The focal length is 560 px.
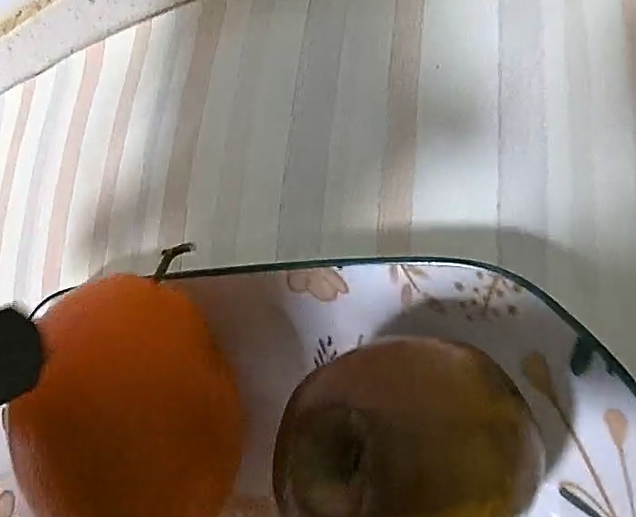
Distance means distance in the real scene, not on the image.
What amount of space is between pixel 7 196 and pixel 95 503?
0.238 meters

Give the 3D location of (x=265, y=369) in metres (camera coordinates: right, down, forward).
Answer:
(-0.017, 0.035, 0.184)

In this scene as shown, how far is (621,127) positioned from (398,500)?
138mm

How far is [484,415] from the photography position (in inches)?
4.29

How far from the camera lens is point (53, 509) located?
0.443ft

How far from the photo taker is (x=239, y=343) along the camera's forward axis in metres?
0.185

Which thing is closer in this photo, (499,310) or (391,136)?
(499,310)

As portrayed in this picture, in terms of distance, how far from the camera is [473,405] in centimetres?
11.0

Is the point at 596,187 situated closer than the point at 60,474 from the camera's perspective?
No

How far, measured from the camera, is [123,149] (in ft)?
0.851

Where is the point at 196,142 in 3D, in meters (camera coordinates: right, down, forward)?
(-0.053, -0.051, 0.238)

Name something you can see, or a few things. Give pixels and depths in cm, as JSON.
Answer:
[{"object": "orange", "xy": [124, 419], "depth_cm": 13.4}, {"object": "brownish bruised apple", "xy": [409, 461], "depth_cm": 10.5}]

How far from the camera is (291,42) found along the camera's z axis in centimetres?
22.9

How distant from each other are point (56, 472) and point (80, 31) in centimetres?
24.9

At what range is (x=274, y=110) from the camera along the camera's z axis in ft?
0.733

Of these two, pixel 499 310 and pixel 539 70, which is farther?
pixel 539 70

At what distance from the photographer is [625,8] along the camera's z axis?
172mm

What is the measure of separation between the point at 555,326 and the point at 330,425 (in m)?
0.063
